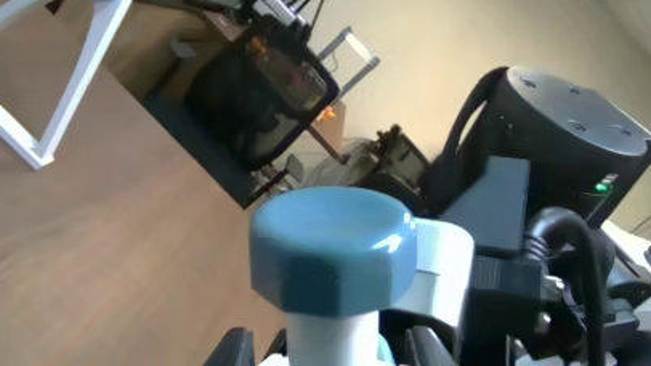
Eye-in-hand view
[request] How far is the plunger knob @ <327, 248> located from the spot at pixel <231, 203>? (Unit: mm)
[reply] Roughly 911 millimetres.
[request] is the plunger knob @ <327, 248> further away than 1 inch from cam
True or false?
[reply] True.
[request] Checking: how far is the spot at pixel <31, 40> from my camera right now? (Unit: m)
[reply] Roughly 0.766 metres.
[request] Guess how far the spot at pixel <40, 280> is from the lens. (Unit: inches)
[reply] Roughly 19.0 inches.
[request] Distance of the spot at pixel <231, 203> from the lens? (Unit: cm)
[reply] Roughly 95.1 centimetres.
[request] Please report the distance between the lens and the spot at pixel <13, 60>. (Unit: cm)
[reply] Roughly 69.2 centimetres.
